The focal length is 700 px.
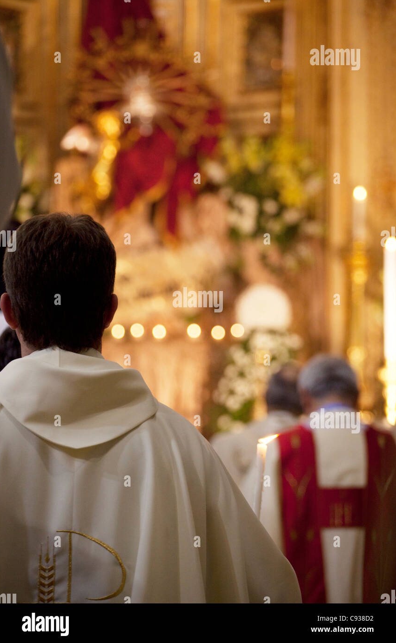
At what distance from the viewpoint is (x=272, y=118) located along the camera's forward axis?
278 inches

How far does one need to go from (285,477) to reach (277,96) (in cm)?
532

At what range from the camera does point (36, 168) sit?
7031 mm

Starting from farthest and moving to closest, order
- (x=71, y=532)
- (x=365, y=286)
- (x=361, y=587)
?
(x=365, y=286) → (x=361, y=587) → (x=71, y=532)

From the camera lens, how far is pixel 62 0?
737 centimetres

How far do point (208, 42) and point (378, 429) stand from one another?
5692 millimetres

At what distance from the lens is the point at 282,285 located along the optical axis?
6704mm

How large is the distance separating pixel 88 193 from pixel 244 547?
233 inches

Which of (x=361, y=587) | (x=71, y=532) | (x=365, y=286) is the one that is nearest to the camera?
(x=71, y=532)

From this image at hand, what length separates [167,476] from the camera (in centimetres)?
126

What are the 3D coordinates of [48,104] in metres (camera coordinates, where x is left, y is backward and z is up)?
(1.56, -7.28, 2.25)

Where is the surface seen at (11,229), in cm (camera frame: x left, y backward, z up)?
(52, -196, 26)

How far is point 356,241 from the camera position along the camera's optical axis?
6376mm

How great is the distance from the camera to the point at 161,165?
23.2ft

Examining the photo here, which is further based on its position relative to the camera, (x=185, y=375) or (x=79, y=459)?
(x=185, y=375)

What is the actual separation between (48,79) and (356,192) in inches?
134

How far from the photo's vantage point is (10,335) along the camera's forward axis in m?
1.70

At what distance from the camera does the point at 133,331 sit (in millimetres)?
6906

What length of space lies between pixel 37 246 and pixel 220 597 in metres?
0.73

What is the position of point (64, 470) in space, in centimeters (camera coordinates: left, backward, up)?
(23, -121, -26)

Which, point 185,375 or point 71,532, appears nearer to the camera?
point 71,532

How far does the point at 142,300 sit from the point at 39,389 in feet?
18.5

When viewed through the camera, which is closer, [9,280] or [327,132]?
[9,280]
